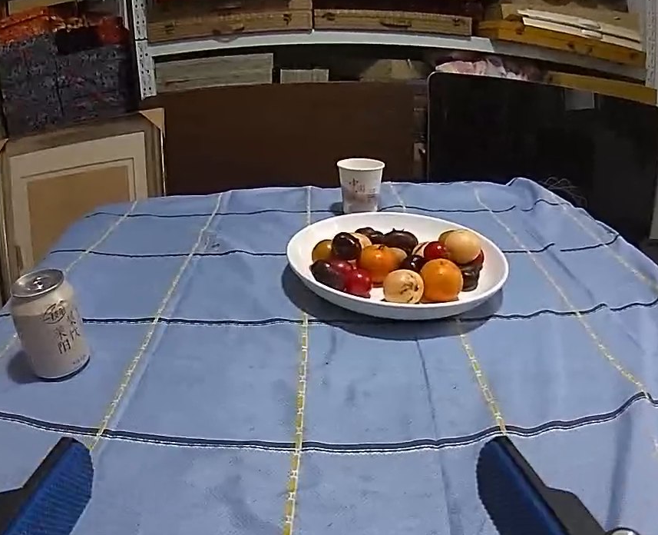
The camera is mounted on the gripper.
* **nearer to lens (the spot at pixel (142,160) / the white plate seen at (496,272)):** The white plate seen at (496,272).
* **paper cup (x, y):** (358,184)
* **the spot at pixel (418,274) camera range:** 20.1 inches.
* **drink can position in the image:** (51,326)
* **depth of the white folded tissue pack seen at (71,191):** Not found.
